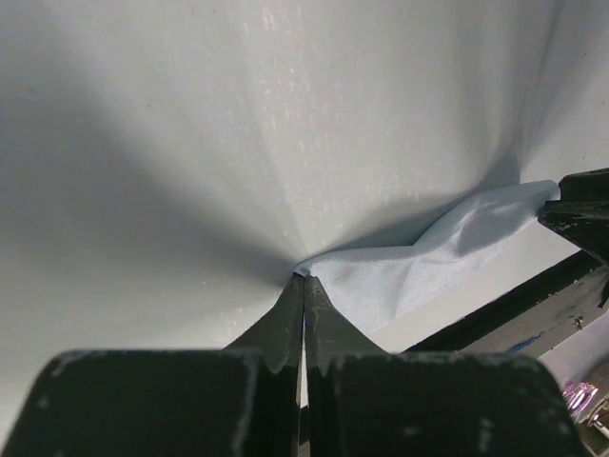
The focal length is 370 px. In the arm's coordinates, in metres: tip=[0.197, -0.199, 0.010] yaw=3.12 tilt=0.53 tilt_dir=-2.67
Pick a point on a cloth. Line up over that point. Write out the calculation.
Cloth: pixel (419, 271)
Going straight down, the gripper lands at: (301, 272)
Gap right in the image ≈ 0.063 m
Gap up in the image ≈ -0.023 m
Image right, in the arm's axes = (cos(yaw), sin(yaw)) = (cos(3.12), sin(3.12)) = (-1.000, 0.022)
Image up, in the arm's axes = (-sin(yaw), cos(yaw)) = (-0.022, -1.000)
Move = gap right × image right + gap up × image up = 0.063 × (-1.000, 0.022) + (-0.023) × (-0.022, -1.000) = (-0.062, 0.024) m
Goal = tip + move = (0.197, -0.199) + (-0.062, 0.024) = (0.135, -0.175) m
Length of the move = √((-0.062)² + 0.024²) = 0.066 m
Lined up before the move (within 0.02 m)? 0.066 ≥ 0.02, so no
